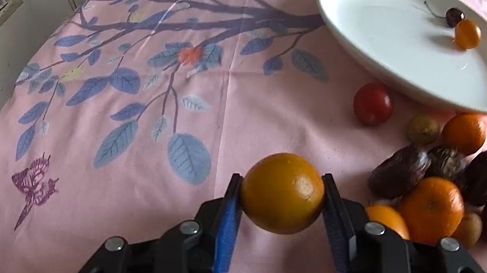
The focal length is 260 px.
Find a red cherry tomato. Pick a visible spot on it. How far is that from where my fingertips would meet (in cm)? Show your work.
Where the fingertips would meet: at (280, 181), depth ≈ 13.1 cm
Red cherry tomato: at (372, 103), depth ≈ 17.2 cm
Ahead = object depth − fingertip depth = 17.2 − 13.1 = 4.1 cm
Right of the fingertips ≈ 6.4 cm
Down from the fingertips ≈ -4.3 cm
Straight-line distance = √(ahead² + right² + down²) = √(4.1² + 6.4² + (-4.3)²) = 8.7 cm
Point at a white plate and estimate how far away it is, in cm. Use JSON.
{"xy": [377, 13], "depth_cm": 27.6}
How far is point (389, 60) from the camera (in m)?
0.222
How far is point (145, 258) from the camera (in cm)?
6.4
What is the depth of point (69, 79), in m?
0.209
